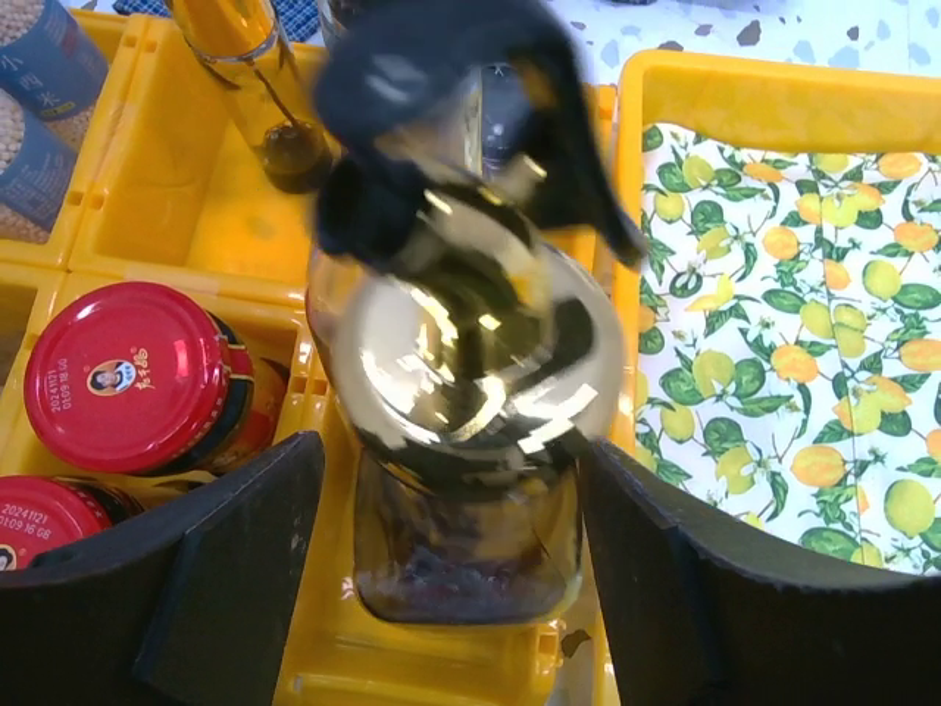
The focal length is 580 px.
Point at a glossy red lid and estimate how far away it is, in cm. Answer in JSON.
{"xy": [125, 386], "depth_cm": 18.8}
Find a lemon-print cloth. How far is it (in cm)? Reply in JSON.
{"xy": [788, 390], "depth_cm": 29.4}
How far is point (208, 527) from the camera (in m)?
0.09
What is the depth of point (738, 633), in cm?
6.3
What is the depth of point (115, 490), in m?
0.20
